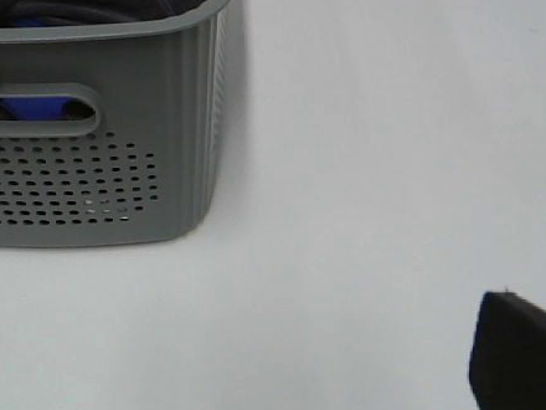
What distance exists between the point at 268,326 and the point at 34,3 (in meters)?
0.30

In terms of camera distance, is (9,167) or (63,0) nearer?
(9,167)

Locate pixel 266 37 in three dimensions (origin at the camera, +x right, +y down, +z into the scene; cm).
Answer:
(-0.7, -16.3, 59.1)

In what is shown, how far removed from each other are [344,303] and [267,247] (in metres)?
0.07

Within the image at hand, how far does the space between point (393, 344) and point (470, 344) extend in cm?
4.8

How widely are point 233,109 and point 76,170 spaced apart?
0.20m

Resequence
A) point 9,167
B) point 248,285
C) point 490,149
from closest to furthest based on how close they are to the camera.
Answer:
point 9,167
point 248,285
point 490,149

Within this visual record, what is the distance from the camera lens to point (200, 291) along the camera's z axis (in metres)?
0.41

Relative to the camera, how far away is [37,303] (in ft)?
1.29

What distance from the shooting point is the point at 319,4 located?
63.2cm

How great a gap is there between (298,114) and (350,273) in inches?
6.29

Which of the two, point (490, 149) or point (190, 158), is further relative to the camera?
point (490, 149)

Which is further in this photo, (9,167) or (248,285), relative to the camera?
(248,285)

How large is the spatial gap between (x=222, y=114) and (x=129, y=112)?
0.657 ft

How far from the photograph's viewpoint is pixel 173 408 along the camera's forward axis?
0.36m

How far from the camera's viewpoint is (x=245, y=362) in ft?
1.25

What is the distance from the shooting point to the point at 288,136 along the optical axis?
19.97 inches

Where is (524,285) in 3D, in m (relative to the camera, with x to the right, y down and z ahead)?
(0.170, 0.054, 0.434)

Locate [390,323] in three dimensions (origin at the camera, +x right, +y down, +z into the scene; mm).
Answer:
(75, 76, 407)

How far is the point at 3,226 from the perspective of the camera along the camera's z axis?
0.39 m

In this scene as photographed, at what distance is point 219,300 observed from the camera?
0.41m

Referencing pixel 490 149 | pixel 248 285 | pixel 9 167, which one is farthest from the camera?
pixel 490 149

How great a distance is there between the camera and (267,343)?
0.39 m
